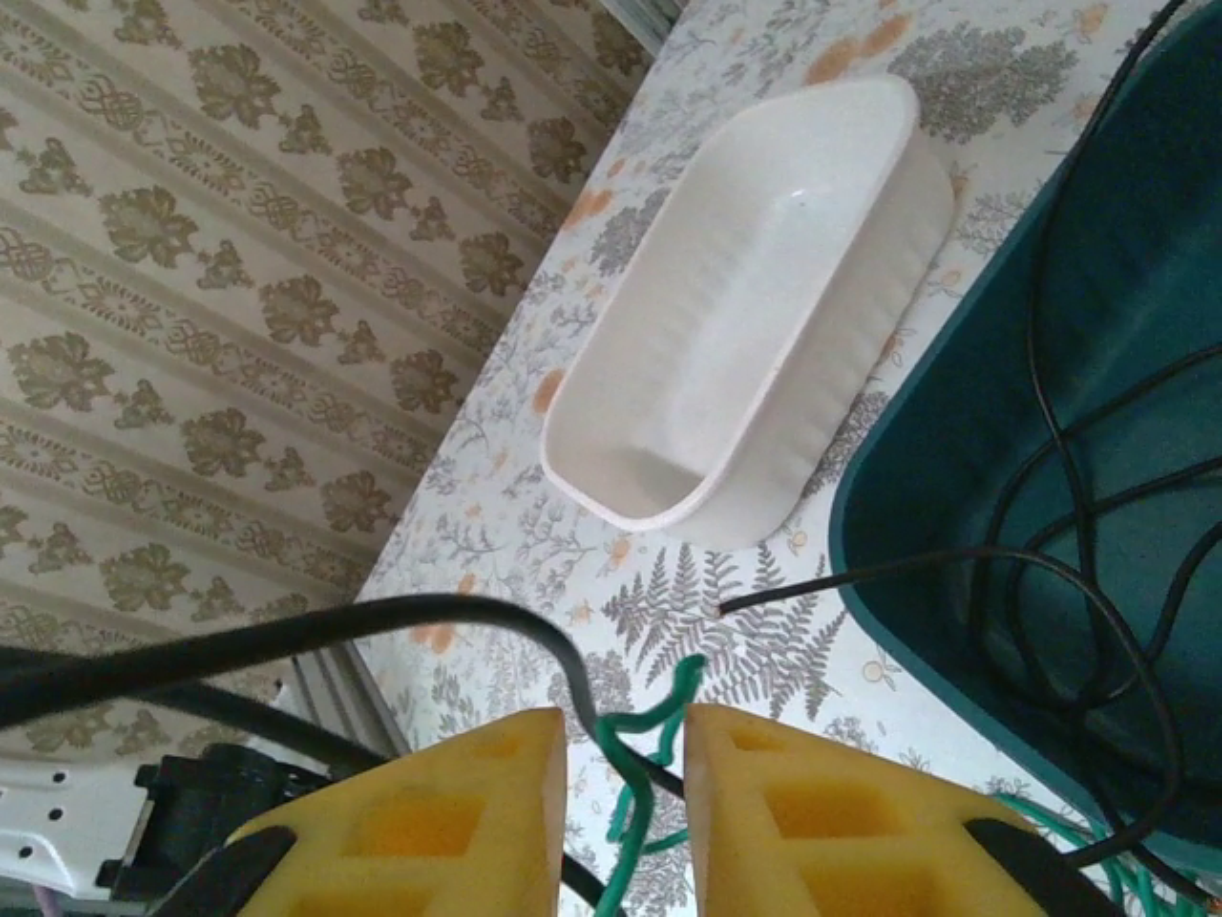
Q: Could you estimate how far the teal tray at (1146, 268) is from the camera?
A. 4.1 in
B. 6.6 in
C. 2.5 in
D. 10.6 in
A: D.
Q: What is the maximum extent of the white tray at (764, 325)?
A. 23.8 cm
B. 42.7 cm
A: A.
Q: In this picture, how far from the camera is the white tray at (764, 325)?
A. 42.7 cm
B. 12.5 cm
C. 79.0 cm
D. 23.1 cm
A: A.
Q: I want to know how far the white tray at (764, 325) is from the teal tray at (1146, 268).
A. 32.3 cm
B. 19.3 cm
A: B.
